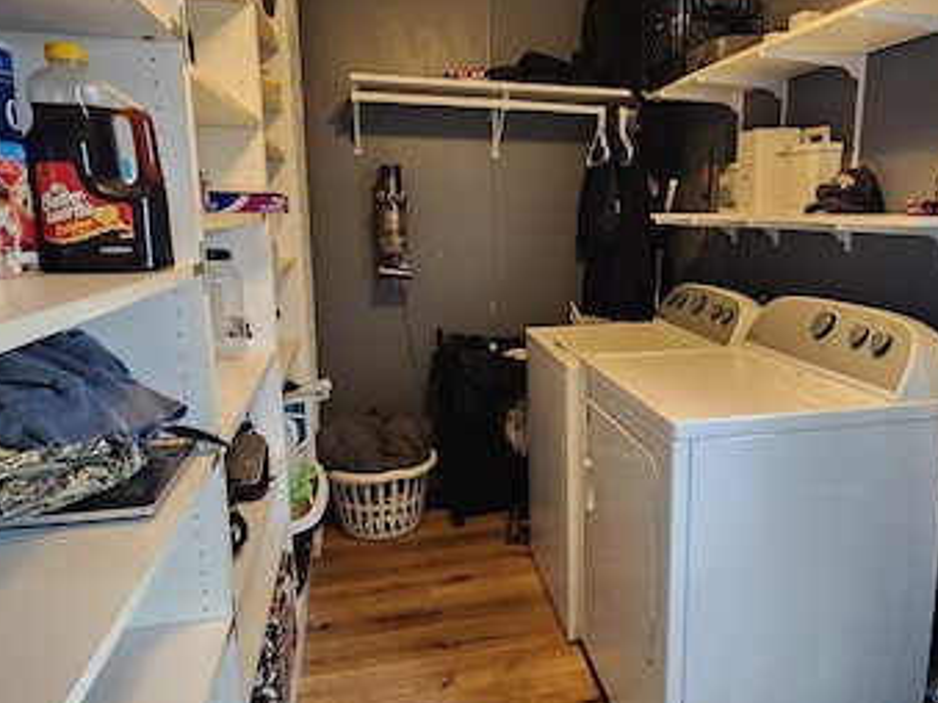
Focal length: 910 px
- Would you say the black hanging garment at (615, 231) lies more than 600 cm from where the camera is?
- nope
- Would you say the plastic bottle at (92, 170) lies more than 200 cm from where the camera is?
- nope
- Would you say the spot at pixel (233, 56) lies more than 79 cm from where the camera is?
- yep
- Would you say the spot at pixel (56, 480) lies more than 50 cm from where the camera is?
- yep
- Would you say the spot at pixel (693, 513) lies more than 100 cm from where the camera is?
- yep
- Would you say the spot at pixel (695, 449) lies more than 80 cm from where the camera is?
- yep
